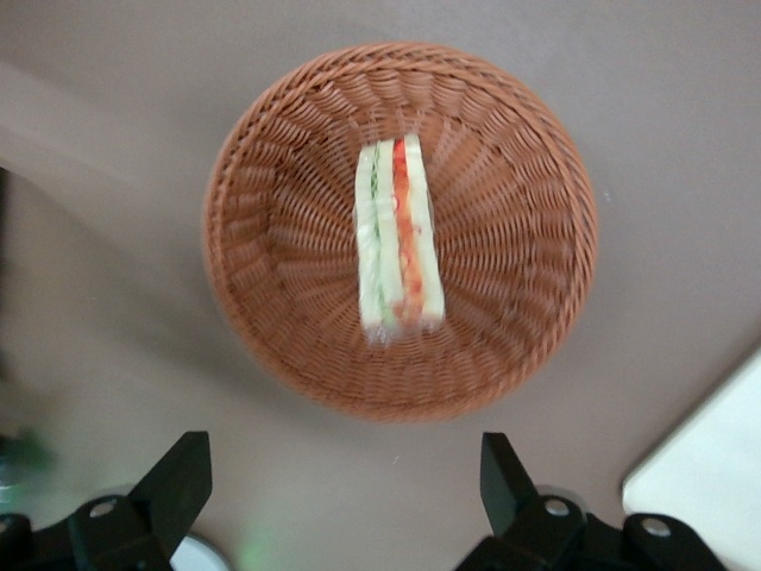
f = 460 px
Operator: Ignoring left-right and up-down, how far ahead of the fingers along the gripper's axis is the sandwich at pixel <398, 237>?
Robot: about 14.6 centimeters
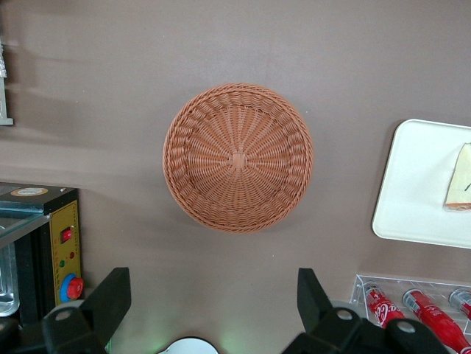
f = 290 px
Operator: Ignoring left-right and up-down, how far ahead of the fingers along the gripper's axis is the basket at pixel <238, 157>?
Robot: about 44.5 centimeters
